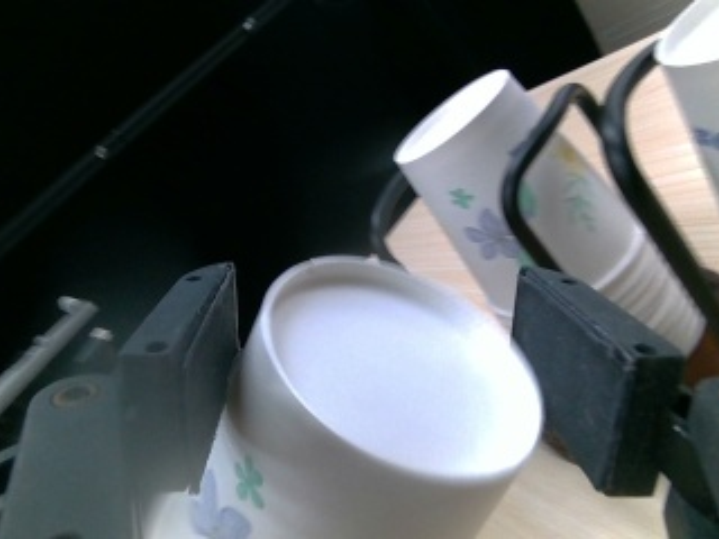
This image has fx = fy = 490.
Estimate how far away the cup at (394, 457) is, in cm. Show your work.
Physical span ≈ 4.4 cm
Opposite edges: (234, 380), (493, 505)
Span in pixels = √((493 - 234)² + (505 - 380)²) = 288 px
Depth = focal length · physical span / span in pixels = 490 · 4.4 / 288 = 7.5 cm
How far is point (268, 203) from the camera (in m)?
1.268
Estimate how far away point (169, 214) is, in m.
1.192
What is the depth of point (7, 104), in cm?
104.9
